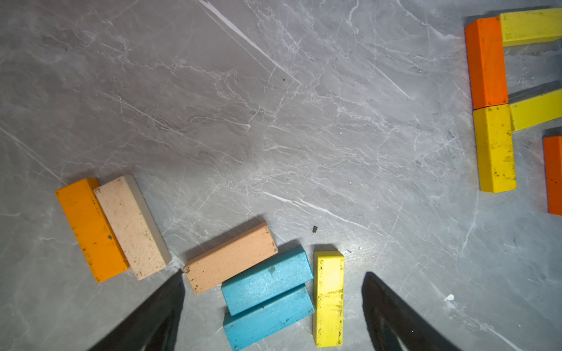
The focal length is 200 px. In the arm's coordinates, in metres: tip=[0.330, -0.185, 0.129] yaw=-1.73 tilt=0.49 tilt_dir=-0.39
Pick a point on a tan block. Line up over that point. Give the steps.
Tan block: pixel (230, 257)
Spot straight below the gripper: (263, 228)
Error right in the picture ≈ -0.031 m
Error up in the picture ≈ -0.025 m
Picture right, in the arm's axes = (cos(yaw), sin(yaw)) = (cos(-1.73), sin(-1.73)) = (-0.159, -0.987)
Picture up, in the arm's axes = (-sin(yaw), cos(yaw)) = (0.987, -0.159)
Move = error right × picture right + error up × picture up = -0.031 × (-0.159, -0.987) + (-0.025) × (0.987, -0.159) = (-0.020, 0.035) m
Target = tip + move = (0.330, -0.185) + (-0.020, 0.035) = (0.310, -0.150) m
Distance to move = √((-0.020)² + 0.035²) = 0.040 m
Lined up before moving (within 0.02 m)? 0.040 ≥ 0.02, so no
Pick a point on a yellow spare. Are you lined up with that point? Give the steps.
Yellow spare: pixel (329, 299)
Spot straight below the gripper: (263, 228)
Error right in the picture ≈ 0.069 m
Error up in the picture ≈ -0.072 m
Picture right, in the arm's axes = (cos(yaw), sin(yaw)) = (cos(-1.73), sin(-1.73)) = (-0.159, -0.987)
Picture up, in the arm's axes = (-sin(yaw), cos(yaw)) = (0.987, -0.159)
Move = error right × picture right + error up × picture up = 0.069 × (-0.159, -0.987) + (-0.072) × (0.987, -0.159) = (-0.082, -0.057) m
Target = tip + move = (0.330, -0.185) + (-0.082, -0.057) = (0.248, -0.242) m
Distance to move = √((-0.082)² + (-0.057)²) = 0.100 m
Lined up (within 0.02 m)? 0.100 ≥ 0.02, so no
